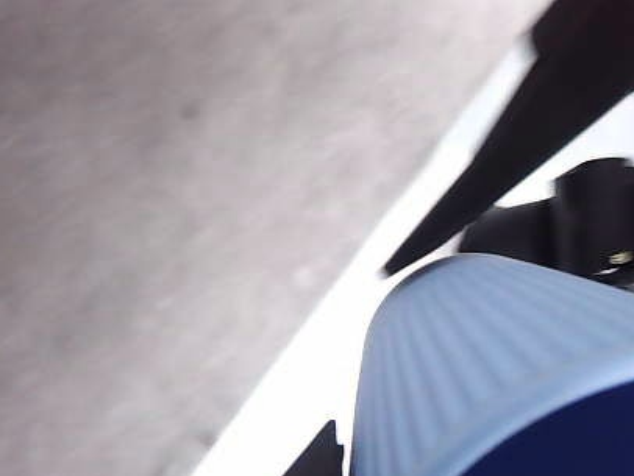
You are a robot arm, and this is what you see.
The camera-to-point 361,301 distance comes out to 422 millimeters.
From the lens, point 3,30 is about 311 millimeters away.
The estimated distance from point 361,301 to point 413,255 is 214 millimeters.
